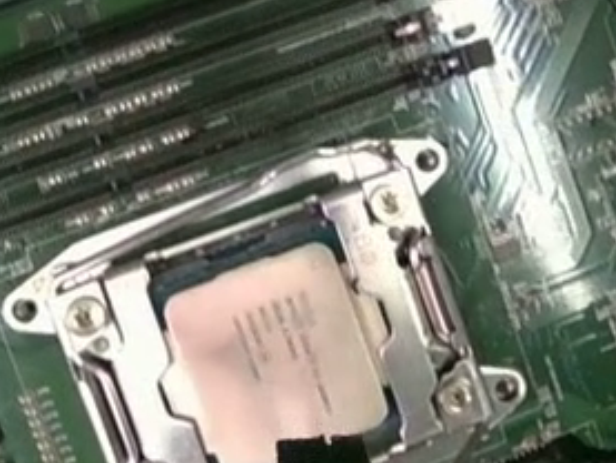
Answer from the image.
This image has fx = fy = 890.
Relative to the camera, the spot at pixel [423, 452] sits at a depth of 206 millimetres.
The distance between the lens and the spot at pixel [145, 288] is 188 millimetres.
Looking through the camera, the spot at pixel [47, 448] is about 195 millimetres away.
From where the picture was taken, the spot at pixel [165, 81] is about 188 millimetres away.
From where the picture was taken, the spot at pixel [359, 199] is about 193 millimetres away.
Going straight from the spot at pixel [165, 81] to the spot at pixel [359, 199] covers 49 millimetres.
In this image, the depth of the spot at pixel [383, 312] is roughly 196 millimetres.
